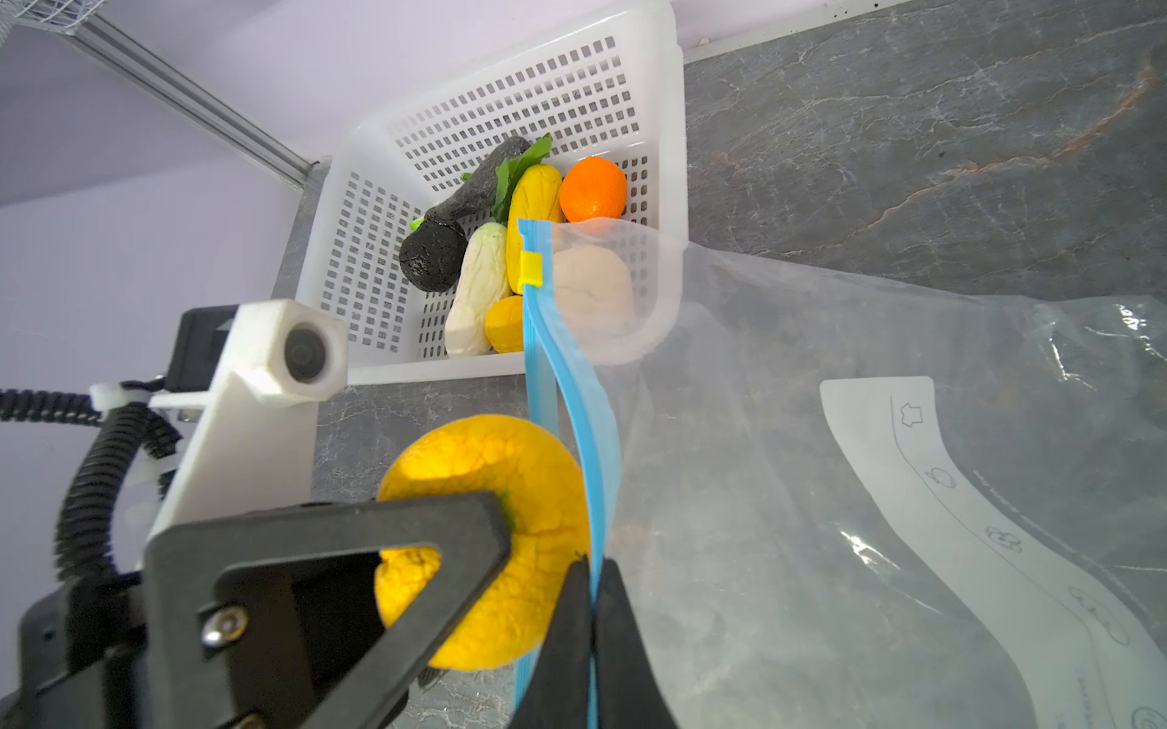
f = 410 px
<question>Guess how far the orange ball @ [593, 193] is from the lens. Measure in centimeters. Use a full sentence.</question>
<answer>Seen from the camera, the orange ball @ [593, 193] lies at a depth of 34.0 cm.</answer>
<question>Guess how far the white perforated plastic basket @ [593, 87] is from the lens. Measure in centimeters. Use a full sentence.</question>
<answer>Seen from the camera, the white perforated plastic basket @ [593, 87] lies at a depth of 33.7 cm.</answer>
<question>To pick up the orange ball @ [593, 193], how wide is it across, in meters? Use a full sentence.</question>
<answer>Side to side, the width of the orange ball @ [593, 193] is about 0.057 m.</answer>
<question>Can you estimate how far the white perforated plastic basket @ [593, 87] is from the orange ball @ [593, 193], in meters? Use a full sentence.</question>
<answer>Between the orange ball @ [593, 193] and the white perforated plastic basket @ [593, 87], the distance is 0.081 m.</answer>
